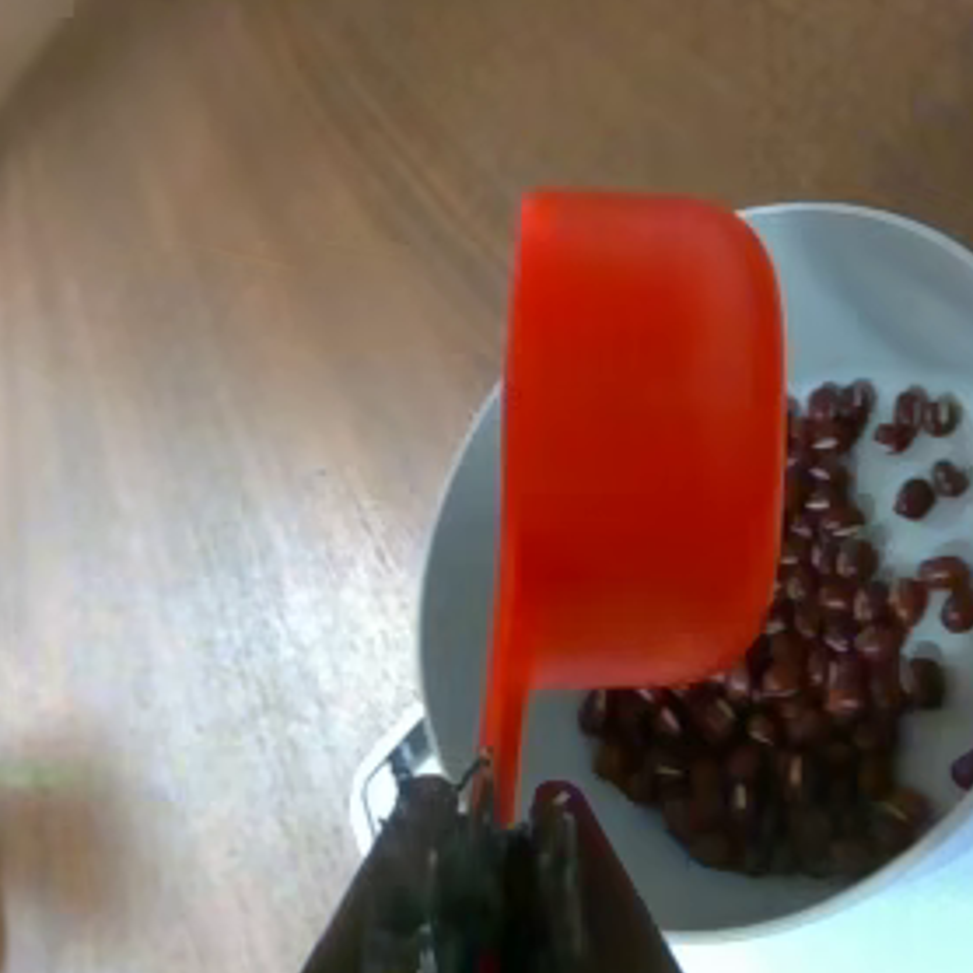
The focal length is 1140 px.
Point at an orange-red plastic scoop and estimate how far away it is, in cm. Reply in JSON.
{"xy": [642, 474], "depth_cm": 9.9}
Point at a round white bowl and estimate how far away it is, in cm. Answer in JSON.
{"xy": [908, 316], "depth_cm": 19.8}
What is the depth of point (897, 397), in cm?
21.5
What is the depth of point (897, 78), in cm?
30.5
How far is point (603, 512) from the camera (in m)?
0.099
